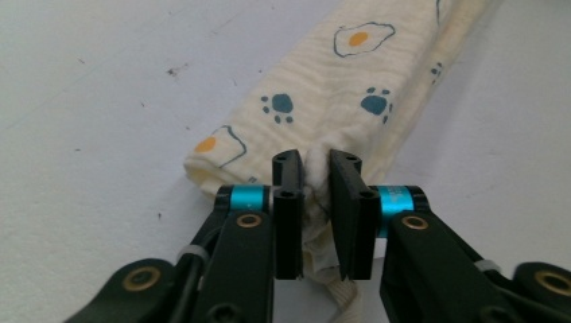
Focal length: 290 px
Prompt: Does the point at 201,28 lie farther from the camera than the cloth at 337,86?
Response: yes

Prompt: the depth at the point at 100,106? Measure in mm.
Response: about 160 millimeters

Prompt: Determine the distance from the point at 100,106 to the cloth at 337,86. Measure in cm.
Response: about 12.9 centimeters

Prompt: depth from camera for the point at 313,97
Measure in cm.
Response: about 12.9 centimeters

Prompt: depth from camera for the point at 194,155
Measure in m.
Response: about 0.109 meters

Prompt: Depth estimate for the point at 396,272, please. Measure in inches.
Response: about 2.6 inches

